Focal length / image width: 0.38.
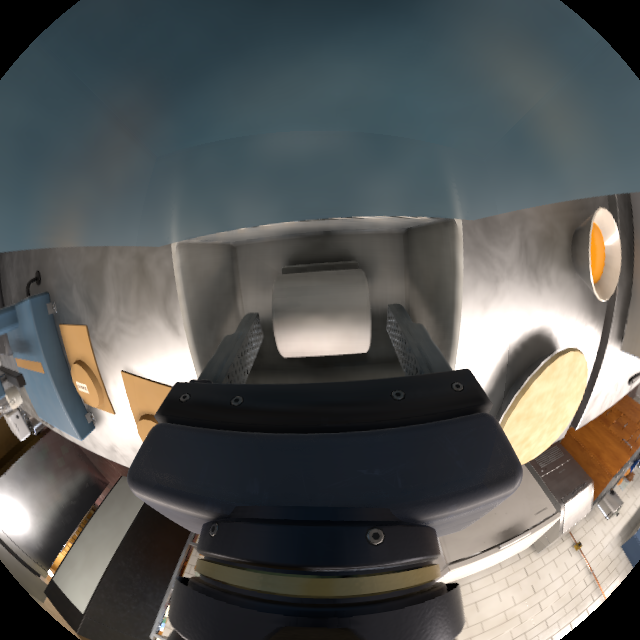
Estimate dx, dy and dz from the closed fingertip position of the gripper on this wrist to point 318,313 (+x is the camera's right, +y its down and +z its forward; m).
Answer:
(-0.003, -0.004, -0.022)

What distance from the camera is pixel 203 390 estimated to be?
7.6 centimetres

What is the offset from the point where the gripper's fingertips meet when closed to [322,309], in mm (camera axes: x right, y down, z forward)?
(-1, -7, -22)

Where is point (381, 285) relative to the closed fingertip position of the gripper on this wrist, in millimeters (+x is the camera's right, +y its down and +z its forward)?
(49, -29, 31)

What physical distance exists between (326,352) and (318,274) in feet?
0.169

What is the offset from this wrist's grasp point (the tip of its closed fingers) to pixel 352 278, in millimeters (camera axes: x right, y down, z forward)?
(18, -27, -15)

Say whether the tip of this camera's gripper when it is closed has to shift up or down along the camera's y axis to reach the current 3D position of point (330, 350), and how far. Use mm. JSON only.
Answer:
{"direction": "down", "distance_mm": 19}

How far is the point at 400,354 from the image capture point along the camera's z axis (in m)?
0.128

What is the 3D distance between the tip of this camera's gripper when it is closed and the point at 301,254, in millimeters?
62

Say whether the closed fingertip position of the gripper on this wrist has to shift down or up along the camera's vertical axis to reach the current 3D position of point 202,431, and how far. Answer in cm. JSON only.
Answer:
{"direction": "down", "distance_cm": 3.2}

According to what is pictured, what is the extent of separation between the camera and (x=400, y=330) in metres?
0.129

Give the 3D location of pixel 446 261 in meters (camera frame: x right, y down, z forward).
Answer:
(0.072, -0.033, 0.121)

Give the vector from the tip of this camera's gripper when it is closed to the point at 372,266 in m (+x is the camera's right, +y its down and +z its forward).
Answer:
(0.040, -0.044, 0.027)

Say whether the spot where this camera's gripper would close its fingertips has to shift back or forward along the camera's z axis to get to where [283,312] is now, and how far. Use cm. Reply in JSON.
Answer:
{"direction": "back", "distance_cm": 2.1}

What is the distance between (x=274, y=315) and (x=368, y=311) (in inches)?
2.21

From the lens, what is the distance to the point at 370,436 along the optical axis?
56 mm

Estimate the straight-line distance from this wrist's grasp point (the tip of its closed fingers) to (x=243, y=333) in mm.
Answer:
55

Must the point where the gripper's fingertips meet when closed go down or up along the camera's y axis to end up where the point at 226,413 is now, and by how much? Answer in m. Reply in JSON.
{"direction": "down", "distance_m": 0.028}

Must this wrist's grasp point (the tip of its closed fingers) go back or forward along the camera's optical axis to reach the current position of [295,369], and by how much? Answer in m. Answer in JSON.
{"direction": "forward", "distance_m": 0.051}

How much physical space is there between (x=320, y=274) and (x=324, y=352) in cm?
5.1
